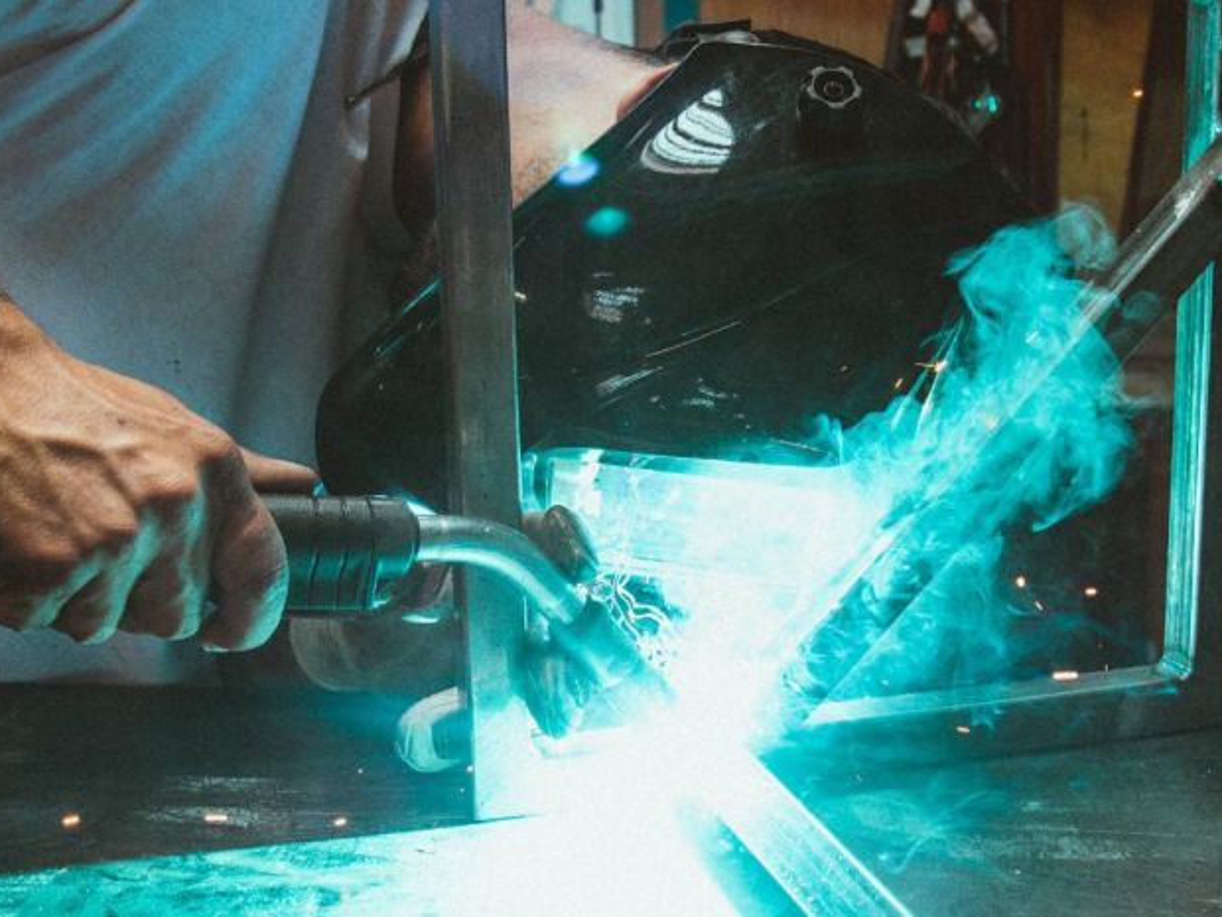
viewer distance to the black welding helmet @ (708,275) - 55.6 centimeters
